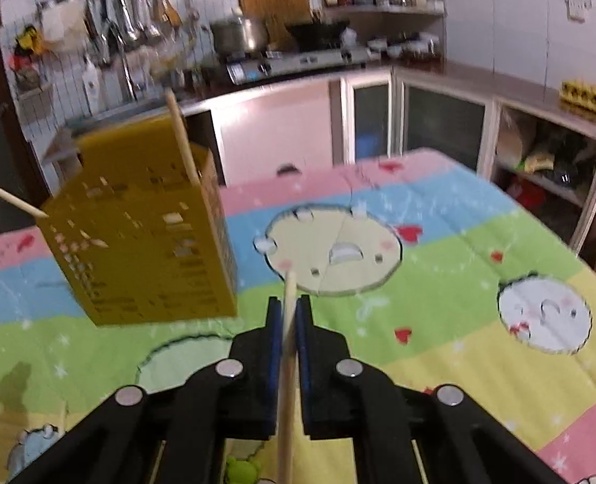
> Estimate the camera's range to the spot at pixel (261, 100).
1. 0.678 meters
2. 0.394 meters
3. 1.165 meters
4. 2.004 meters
3. 1.165 meters
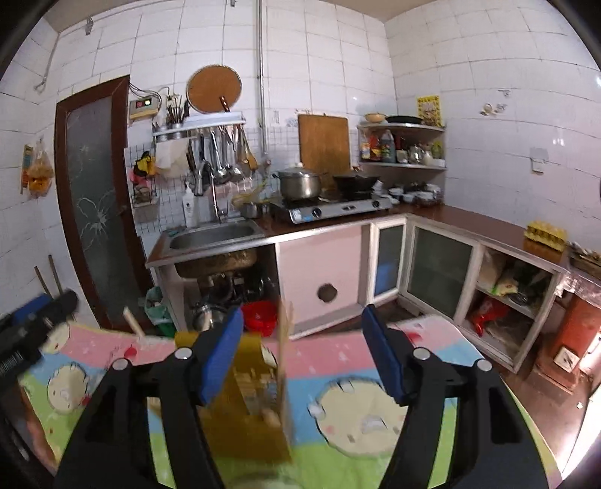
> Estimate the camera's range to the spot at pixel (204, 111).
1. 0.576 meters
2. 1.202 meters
2. 1.202 meters
